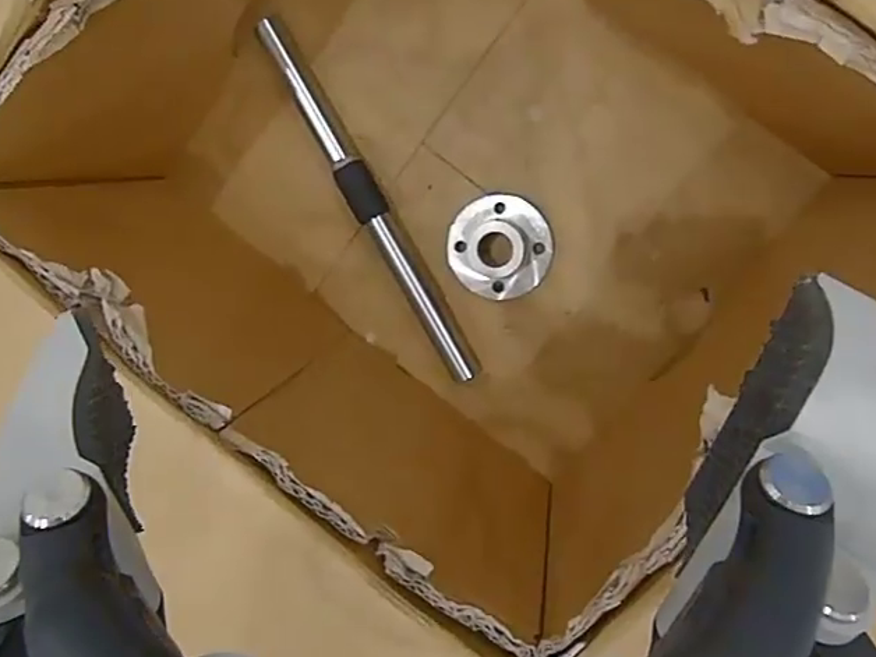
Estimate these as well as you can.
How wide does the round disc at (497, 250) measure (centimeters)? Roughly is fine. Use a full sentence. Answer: To grasp the round disc at (497, 250), the gripper must open about 6 cm.
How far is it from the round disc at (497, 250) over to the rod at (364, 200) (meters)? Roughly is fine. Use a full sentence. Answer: The segment joining the round disc at (497, 250) and the rod at (364, 200) has a length of 0.08 m.
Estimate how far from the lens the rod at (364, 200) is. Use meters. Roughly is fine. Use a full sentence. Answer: The range from the camera to the rod at (364, 200) is 0.37 m.
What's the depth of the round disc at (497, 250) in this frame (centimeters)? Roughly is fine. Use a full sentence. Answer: Relative to the camera, the round disc at (497, 250) sits at a depth of 37 cm.
